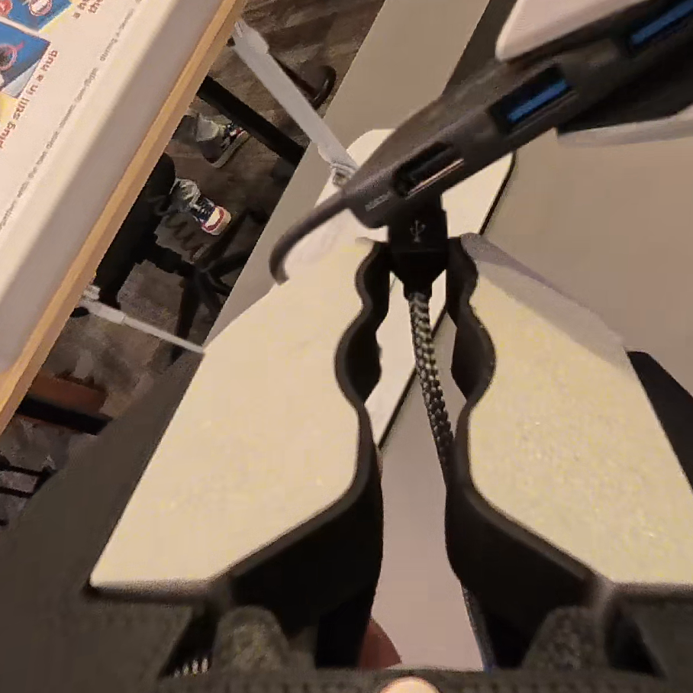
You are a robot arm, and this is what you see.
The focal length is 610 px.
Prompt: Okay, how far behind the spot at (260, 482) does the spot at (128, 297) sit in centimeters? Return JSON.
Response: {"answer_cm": 290.7}

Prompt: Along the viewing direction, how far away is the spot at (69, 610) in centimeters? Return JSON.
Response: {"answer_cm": 6.7}

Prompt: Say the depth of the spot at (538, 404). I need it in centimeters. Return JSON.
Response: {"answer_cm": 8.2}

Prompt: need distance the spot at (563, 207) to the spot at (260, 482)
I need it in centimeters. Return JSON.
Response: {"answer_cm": 25.2}

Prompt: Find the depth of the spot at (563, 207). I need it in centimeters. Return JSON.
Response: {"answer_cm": 28.3}

